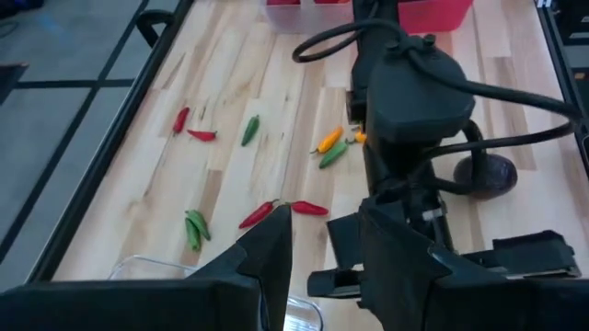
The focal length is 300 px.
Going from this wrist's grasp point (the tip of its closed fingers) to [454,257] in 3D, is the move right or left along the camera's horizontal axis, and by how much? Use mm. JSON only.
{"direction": "right", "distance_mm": 25}

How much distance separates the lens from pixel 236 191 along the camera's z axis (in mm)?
457

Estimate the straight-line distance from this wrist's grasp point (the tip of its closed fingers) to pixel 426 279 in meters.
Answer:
0.053

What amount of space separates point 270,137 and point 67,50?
8.395 feet

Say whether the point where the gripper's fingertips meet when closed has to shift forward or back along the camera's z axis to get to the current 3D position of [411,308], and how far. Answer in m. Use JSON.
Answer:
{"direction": "back", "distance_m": 0.043}

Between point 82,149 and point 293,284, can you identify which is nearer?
point 293,284

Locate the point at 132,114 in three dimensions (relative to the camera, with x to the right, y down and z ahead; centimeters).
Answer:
(-31.8, -10.5, 57.4)

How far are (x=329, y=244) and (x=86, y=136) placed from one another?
1.917m

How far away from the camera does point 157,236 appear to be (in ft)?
1.457

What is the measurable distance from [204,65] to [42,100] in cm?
206.7

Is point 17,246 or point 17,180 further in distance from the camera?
point 17,180

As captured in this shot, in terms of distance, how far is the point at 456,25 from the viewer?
0.521 meters

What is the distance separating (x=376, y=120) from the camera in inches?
7.60

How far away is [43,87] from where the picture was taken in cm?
205.2

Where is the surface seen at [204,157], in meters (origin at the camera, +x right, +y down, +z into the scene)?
(-0.155, -0.018, 0.498)

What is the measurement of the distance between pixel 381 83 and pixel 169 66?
0.564 m

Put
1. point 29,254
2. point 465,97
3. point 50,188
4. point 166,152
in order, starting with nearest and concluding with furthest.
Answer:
point 465,97 < point 166,152 < point 29,254 < point 50,188

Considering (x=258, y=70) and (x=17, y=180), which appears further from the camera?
(x=17, y=180)

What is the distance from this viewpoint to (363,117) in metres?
0.267

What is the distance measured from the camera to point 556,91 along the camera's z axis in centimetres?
43.9

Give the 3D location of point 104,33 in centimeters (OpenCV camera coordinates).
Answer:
(-146.6, -102.7, 224.1)

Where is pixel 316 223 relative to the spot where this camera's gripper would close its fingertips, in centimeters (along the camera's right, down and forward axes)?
(1.6, 5.7, 30.1)

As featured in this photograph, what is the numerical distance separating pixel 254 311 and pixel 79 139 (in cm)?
215.8

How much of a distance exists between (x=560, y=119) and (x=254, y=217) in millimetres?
454

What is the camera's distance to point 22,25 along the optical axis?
250.3cm

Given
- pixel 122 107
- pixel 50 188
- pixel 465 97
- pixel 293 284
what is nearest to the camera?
pixel 465 97

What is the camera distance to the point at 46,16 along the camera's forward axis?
2.520 metres
